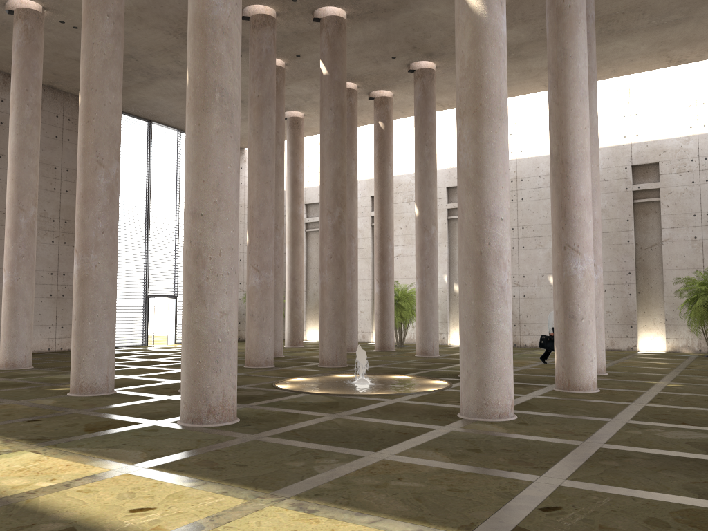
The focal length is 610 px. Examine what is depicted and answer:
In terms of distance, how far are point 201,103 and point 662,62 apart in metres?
19.4

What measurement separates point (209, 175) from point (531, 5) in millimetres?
13295

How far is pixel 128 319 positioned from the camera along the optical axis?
27.3 m

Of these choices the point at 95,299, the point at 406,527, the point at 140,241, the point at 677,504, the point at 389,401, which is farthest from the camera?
the point at 140,241

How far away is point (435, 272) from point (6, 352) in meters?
13.5

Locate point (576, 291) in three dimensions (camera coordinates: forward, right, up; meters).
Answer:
(12.13, 4.40, -0.51)

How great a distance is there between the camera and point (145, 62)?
2204 centimetres

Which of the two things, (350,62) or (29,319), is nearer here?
(29,319)

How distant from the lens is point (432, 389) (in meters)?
12.5

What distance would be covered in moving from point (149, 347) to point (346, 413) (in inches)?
765

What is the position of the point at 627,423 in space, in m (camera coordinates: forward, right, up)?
(8.72, 3.89, -2.25)

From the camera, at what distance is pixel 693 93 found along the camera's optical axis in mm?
23425

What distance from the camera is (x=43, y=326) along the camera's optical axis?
2380 cm

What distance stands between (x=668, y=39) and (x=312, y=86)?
41.8 feet

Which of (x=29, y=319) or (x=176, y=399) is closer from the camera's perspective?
(x=176, y=399)

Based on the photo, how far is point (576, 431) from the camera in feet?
26.8

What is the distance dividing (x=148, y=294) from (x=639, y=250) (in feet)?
69.8

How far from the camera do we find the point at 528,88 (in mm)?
24627

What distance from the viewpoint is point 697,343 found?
22.8 meters

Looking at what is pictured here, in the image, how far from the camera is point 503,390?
29.5 ft

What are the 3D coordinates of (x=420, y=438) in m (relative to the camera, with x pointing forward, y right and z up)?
(7.74, 0.84, -2.18)

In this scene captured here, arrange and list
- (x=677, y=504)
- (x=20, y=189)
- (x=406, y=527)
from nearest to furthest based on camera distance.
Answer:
(x=406, y=527), (x=677, y=504), (x=20, y=189)

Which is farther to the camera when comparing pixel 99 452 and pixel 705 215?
pixel 705 215
